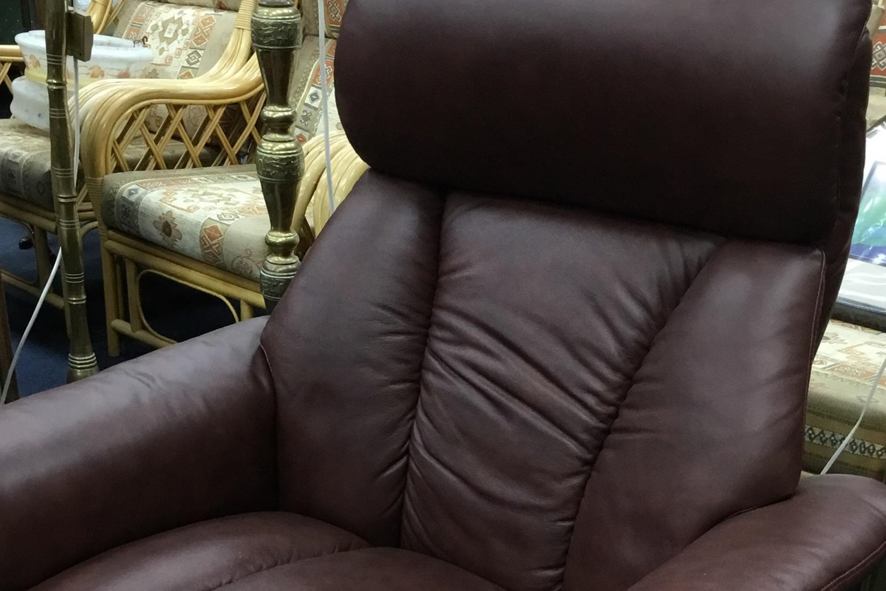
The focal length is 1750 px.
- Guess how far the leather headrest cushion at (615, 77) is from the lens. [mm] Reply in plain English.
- The distance between the lens and the leather headrest cushion at (615, 77) is 1656 mm.
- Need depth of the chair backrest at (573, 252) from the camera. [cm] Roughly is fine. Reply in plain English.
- From the viewpoint of this photo, the chair backrest at (573, 252) is 179 cm away.
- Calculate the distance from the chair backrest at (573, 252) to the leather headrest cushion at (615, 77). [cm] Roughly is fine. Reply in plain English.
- The Euclidean distance from the chair backrest at (573, 252) to the leather headrest cushion at (615, 77) measures 20 cm.
